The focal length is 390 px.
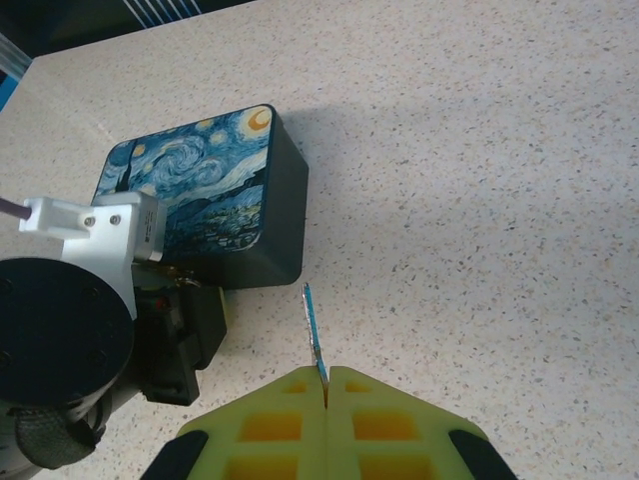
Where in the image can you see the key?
[315,328]

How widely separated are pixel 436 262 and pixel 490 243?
40 mm

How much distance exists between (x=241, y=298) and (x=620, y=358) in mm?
264

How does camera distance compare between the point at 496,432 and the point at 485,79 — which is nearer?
the point at 496,432

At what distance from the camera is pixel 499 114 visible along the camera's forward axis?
0.319m

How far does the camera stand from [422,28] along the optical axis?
1.289ft

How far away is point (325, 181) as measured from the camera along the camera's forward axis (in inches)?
13.87

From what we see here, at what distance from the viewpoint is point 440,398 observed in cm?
24.7

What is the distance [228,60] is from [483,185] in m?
0.359

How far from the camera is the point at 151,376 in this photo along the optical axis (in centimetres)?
23.6

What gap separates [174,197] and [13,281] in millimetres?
176

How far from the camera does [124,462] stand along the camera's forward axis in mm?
305

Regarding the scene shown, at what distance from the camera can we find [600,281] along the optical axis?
24.3cm

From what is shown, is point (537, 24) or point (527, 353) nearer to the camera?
point (527, 353)

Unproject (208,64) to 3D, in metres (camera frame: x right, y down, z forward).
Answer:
(-0.145, -0.231, 0.500)

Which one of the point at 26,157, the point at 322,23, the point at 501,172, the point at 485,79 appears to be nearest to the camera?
the point at 501,172

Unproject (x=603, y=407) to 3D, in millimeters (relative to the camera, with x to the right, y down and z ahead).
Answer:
(159, 92, 217)

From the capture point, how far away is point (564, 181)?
10.93 inches
